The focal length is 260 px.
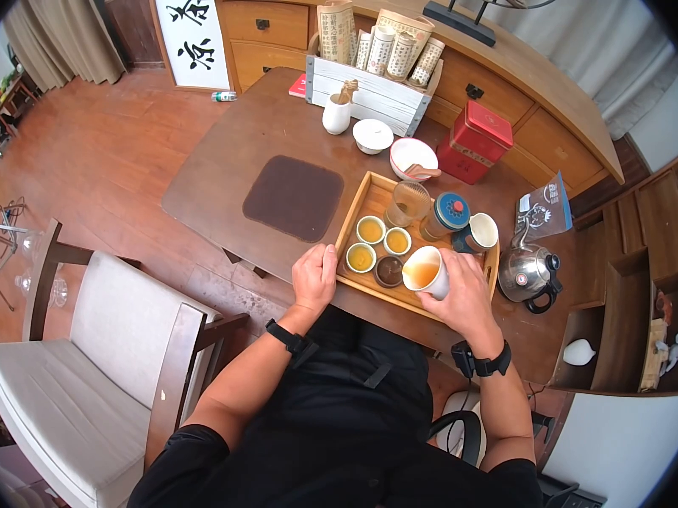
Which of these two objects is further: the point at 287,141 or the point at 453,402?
the point at 453,402

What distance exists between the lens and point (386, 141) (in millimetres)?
539

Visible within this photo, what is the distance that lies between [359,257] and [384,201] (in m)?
0.141

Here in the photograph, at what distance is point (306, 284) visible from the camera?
0.436 metres

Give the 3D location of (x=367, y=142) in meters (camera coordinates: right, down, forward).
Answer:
(0.063, -0.245, 0.536)

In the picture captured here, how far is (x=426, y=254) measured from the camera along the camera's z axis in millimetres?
432

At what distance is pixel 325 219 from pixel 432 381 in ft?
3.205

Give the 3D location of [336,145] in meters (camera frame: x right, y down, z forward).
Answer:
(-0.004, -0.260, 0.593)

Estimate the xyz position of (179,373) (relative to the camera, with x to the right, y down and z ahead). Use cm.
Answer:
(-33.5, 25.6, 43.8)

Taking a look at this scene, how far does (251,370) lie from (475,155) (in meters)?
0.619

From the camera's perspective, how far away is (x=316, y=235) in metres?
0.528

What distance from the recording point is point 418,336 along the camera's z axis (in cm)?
50.1

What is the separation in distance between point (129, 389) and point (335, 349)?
70.2 centimetres

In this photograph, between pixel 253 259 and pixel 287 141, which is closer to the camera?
pixel 253 259

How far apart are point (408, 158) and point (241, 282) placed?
0.842 m

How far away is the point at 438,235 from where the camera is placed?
0.512 metres

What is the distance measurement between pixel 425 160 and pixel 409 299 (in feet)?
1.035

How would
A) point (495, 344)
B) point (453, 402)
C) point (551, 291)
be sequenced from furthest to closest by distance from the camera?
point (453, 402), point (551, 291), point (495, 344)

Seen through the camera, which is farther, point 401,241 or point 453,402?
point 453,402

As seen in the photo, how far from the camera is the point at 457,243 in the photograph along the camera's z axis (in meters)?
0.512

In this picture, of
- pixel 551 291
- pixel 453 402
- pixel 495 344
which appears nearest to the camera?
pixel 495 344

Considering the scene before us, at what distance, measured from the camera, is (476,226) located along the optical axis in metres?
0.530

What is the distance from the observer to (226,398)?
1.036 ft
